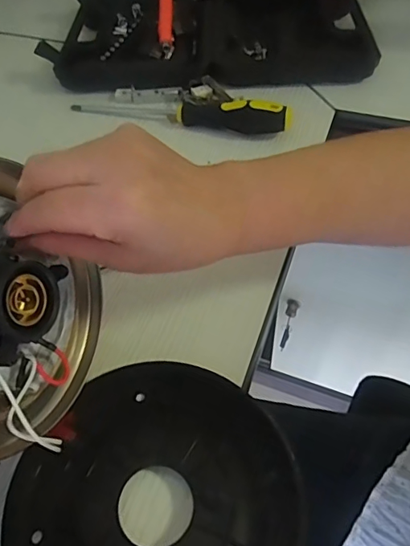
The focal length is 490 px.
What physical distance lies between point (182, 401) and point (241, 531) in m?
0.076

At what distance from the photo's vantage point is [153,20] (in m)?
0.550

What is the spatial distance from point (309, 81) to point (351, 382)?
0.639 metres

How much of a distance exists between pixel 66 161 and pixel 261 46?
0.395 metres

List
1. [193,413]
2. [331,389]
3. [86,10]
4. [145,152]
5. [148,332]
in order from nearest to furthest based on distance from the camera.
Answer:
[145,152]
[193,413]
[148,332]
[86,10]
[331,389]

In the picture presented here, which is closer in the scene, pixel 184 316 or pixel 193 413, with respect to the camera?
pixel 193 413

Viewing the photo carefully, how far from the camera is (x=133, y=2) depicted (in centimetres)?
58.0

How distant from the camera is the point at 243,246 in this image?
0.266 metres

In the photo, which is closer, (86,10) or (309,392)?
(86,10)

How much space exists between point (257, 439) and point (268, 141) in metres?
0.269

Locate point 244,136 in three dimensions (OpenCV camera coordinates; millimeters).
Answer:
(37, -129, 449)

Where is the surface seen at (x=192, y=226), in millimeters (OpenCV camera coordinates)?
(-7, -24, 239)

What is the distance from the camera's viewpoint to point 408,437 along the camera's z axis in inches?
20.47

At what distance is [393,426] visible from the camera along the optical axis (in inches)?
21.21

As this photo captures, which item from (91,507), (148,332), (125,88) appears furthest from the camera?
(125,88)

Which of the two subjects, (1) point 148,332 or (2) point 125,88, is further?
(2) point 125,88

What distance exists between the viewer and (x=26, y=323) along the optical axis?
0.766 feet

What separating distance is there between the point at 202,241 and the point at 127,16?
47.0 cm

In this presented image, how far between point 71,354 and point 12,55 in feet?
1.448

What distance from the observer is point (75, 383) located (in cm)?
28.0

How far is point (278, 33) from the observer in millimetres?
530

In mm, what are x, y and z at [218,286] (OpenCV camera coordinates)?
(8, 7, 343)

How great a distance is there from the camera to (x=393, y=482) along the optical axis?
1.557 ft
